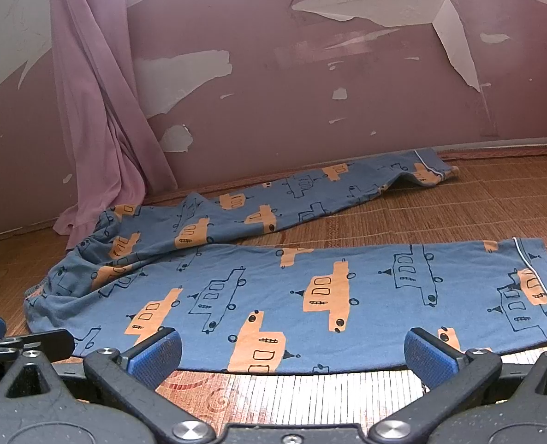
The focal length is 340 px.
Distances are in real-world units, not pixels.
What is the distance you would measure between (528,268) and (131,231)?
555 mm

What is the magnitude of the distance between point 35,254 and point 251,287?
1.757 feet

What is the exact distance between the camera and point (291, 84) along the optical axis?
0.622 m

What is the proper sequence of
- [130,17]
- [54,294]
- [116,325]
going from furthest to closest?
[130,17] → [54,294] → [116,325]

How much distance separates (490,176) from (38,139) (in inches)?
39.75

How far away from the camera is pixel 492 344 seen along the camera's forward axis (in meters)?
0.212

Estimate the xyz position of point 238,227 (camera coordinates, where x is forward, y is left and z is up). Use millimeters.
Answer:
(449, 46, -7)

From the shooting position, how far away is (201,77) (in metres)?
0.640

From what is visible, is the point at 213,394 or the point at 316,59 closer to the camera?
the point at 213,394

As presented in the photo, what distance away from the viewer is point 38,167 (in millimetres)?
771

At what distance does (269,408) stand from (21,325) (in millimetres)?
370

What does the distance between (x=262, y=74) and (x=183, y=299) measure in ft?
1.516

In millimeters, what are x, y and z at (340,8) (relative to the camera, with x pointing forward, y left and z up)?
(542, -116, 400)

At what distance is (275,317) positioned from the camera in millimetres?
297

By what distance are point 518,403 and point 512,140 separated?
0.713 metres

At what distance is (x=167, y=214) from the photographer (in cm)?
57.4

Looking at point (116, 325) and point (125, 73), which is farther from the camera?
point (125, 73)

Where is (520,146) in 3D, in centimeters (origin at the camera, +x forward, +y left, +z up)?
(54.1, -48.2, 16.0)

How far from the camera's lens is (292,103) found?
0.638m

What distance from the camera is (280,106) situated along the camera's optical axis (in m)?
0.645

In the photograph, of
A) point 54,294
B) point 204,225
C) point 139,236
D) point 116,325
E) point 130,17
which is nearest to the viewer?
point 116,325

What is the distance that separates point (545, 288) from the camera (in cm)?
23.8

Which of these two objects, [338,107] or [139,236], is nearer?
[139,236]
